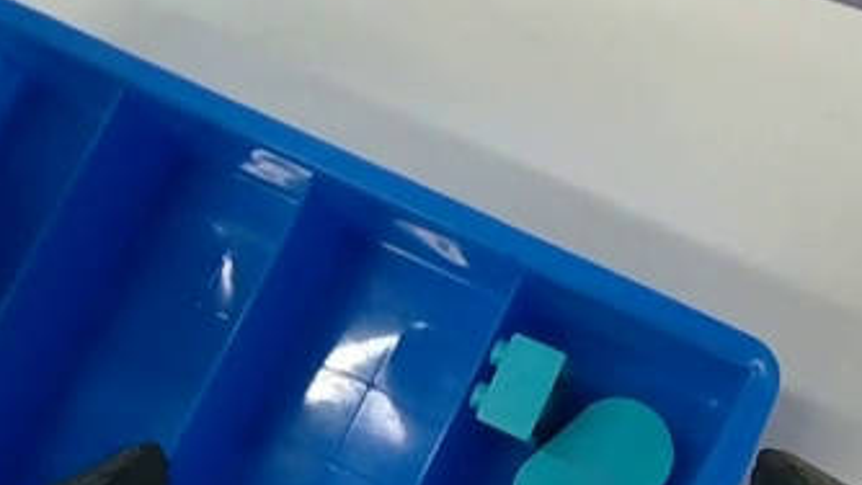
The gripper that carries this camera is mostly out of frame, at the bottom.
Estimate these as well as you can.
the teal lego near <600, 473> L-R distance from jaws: Right by 1.7 inches.
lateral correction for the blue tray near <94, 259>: Left by 6.0 inches.
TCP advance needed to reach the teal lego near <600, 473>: 4.5 inches.
